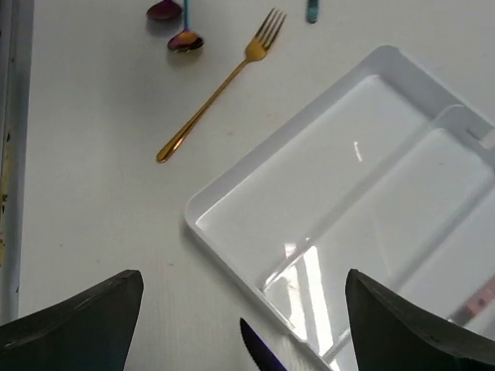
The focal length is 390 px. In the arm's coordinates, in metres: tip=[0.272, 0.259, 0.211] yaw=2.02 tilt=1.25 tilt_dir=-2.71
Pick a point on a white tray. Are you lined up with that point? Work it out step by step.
White tray: pixel (381, 183)
Spot straight below the gripper: (242, 338)
Error right in the image ≈ 0.130 m
Error up in the image ≈ 0.146 m
Image right, in the arm's axes = (cos(yaw), sin(yaw)) = (cos(2.02), sin(2.02)) = (-0.434, 0.901)
Image up, in the arm's axes = (-sin(yaw), cos(yaw)) = (-0.901, -0.434)
Move = error right × image right + error up × image up = 0.130 × (-0.434, 0.901) + 0.146 × (-0.901, -0.434) = (-0.188, 0.054) m
New position = tip + move = (0.272, 0.259) + (-0.188, 0.054) = (0.084, 0.313) m
Distance to move = √((-0.188)² + 0.054²) = 0.196 m
Lined up (within 0.02 m)? 0.196 ≥ 0.02, so no
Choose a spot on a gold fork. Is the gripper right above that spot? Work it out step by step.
Gold fork: pixel (257, 49)
Spot straight below the gripper: (242, 338)
Error right in the image ≈ 0.009 m
Error up in the image ≈ 0.307 m
Image right, in the arm's axes = (cos(yaw), sin(yaw)) = (cos(2.02), sin(2.02)) = (-0.434, 0.901)
Image up, in the arm's axes = (-sin(yaw), cos(yaw)) = (-0.901, -0.434)
Move = error right × image right + error up × image up = 0.009 × (-0.434, 0.901) + 0.307 × (-0.901, -0.434) = (-0.281, -0.125) m
New position = tip + move = (0.272, 0.259) + (-0.281, -0.125) = (-0.009, 0.134) m
Distance to move = √((-0.281)² + (-0.125)²) = 0.308 m
Lined up (within 0.02 m)? 0.308 ≥ 0.02, so no
